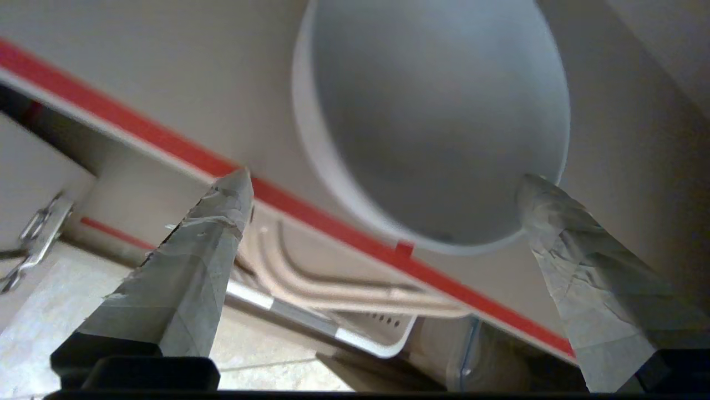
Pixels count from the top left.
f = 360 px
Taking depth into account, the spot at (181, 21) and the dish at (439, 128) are 4.3in apart.
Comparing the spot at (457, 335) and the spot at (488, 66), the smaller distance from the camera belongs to the spot at (488, 66).
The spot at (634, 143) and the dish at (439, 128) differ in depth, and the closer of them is the dish at (439, 128).
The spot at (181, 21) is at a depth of 5.4in.
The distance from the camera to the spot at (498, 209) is 5.3in.
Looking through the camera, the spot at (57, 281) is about 19.9in away.
